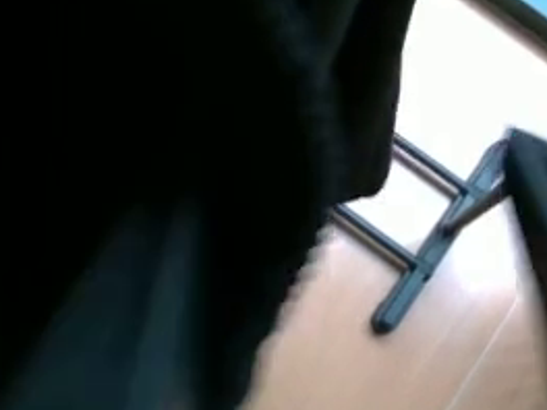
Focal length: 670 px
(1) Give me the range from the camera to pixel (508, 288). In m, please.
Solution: 1.130
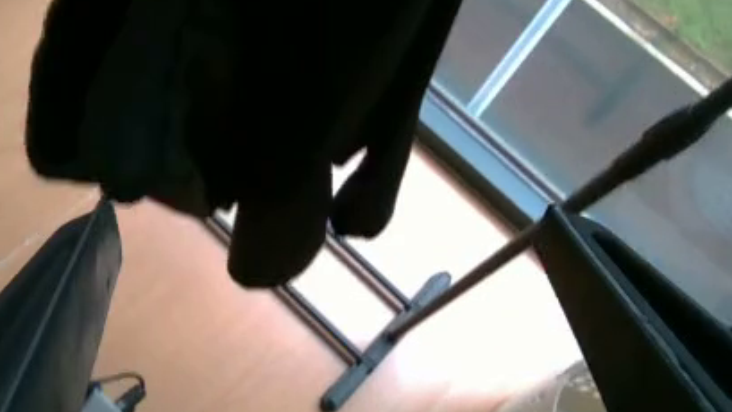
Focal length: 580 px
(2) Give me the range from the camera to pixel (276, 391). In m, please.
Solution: 1.120
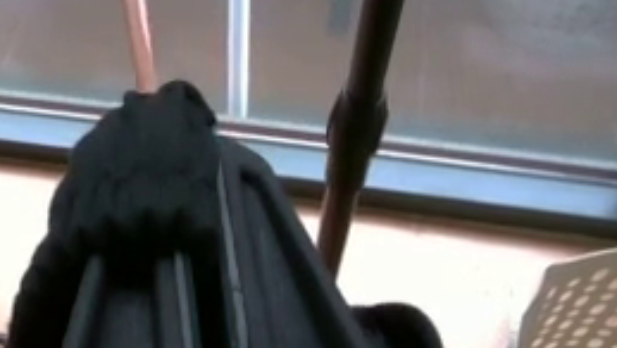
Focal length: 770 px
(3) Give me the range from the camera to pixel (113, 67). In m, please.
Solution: 1.306
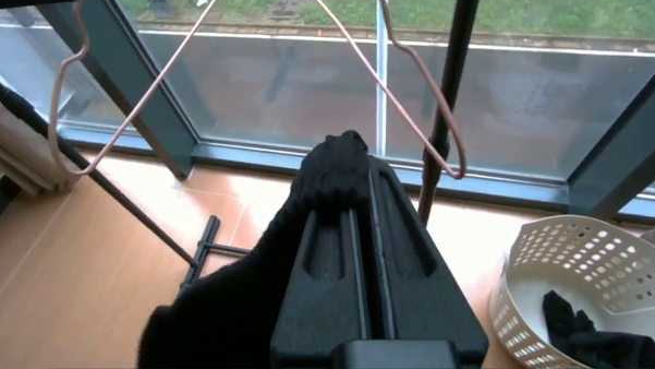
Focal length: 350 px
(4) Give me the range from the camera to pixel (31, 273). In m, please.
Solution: 1.349
